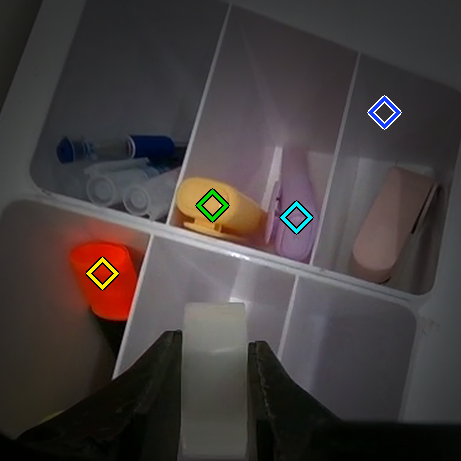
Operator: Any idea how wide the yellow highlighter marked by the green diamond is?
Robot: Close to 1.9 cm.
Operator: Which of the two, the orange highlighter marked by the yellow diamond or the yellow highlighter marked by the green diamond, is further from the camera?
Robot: Looks like the orange highlighter.
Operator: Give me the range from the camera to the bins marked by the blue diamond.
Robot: Somewhere near 22.5 cm.
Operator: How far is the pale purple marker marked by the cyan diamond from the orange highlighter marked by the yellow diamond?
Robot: It's about 8.3 cm.
